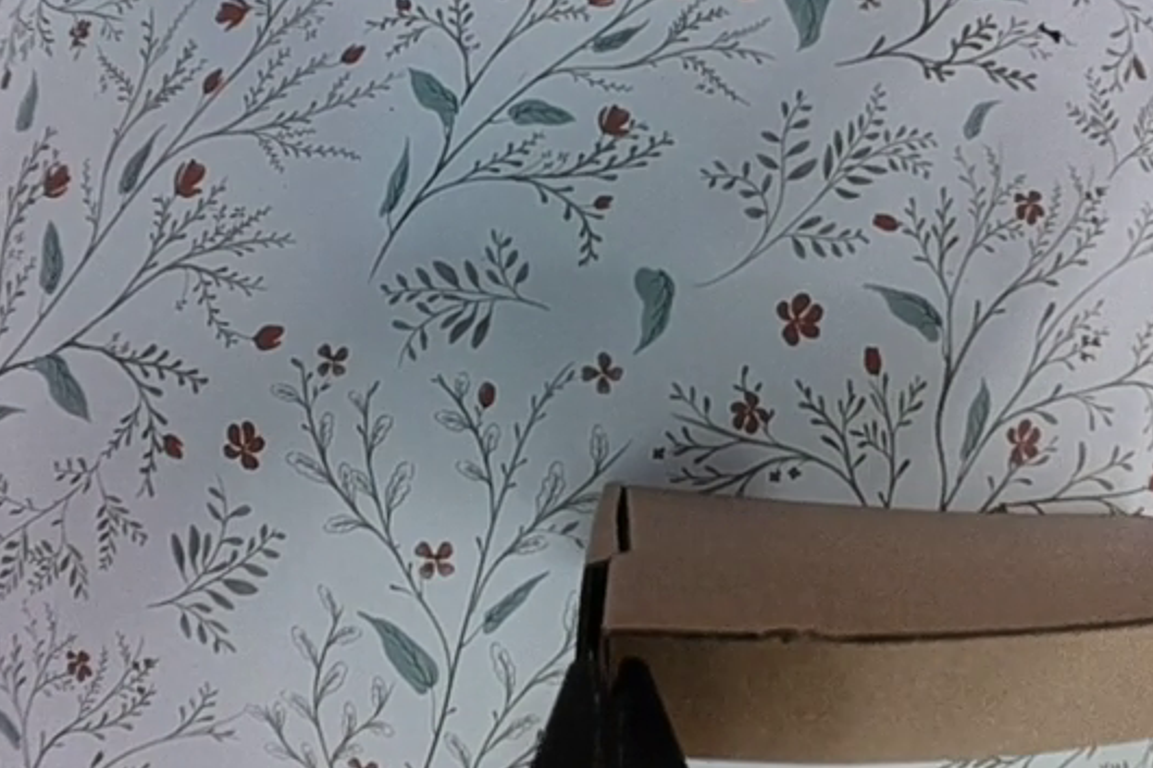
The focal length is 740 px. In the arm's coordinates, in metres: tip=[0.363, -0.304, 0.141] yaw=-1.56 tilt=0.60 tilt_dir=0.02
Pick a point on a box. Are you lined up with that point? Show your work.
Box: at (808, 634)
Going straight down, the gripper lands at: (608, 546)
Gap right in the picture ≈ 0.027 m
Gap up in the picture ≈ 0.010 m, ignoring height (the point only appears below the landing spot because of the viewpoint)
Picture right, in the arm's axes = (cos(yaw), sin(yaw)) = (cos(-1.56), sin(-1.56)) = (0.011, -1.000)
Picture up, in the arm's axes = (-sin(yaw), cos(yaw)) = (1.000, 0.011)
Move = gap right × picture right + gap up × picture up = 0.027 × (0.011, -1.000) + 0.010 × (1.000, 0.011) = (0.010, -0.027) m
Goal = tip + move = (0.363, -0.304) + (0.010, -0.027) = (0.373, -0.331) m
Distance to move = √(0.010² + (-0.027)²) = 0.029 m
Lined up (within 0.02 m)? 0.029 ≥ 0.02, so no
